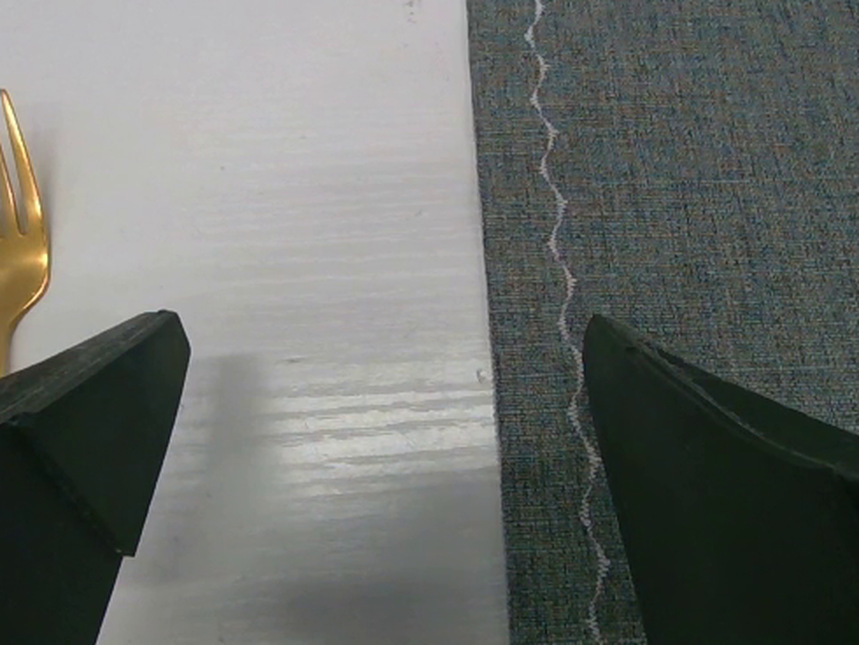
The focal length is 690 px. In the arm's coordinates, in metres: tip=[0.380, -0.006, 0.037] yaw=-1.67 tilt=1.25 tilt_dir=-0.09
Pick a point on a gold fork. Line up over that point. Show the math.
Gold fork: at (6, 253)
Going straight down, the gripper lands at: (390, 361)
Error right in the image ≈ -0.110 m
Error up in the image ≈ 0.029 m
Image right, in the arm's axes = (cos(yaw), sin(yaw)) = (cos(-1.67), sin(-1.67)) = (-0.099, -0.995)
Image up, in the arm's axes = (-sin(yaw), cos(yaw)) = (0.995, -0.099)
Move = error right · image right + error up · image up = -0.110 · (-0.099, -0.995) + 0.029 · (0.995, -0.099) = (0.040, 0.107) m
Goal = tip + move = (0.380, -0.006) + (0.040, 0.107) = (0.420, 0.101) m
Distance to move = √(0.040² + 0.107²) = 0.114 m
Already lined up (within 0.02 m)? 0.114 ≥ 0.02, so no
